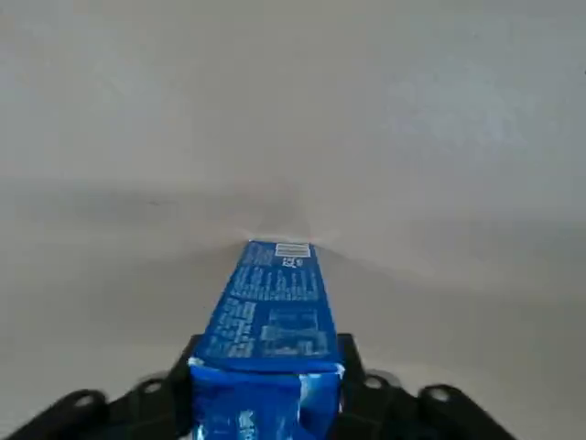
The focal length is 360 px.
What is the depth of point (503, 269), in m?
0.29
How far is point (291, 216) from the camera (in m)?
0.28
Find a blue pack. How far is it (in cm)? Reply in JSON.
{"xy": [265, 364], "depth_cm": 11.5}
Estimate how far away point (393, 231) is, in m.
0.28
